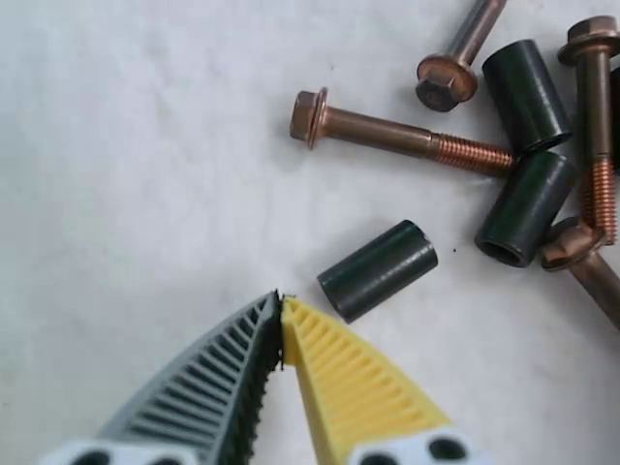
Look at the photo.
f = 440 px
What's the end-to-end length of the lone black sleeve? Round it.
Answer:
4 cm.
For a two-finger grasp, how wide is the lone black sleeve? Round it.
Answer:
2 cm.
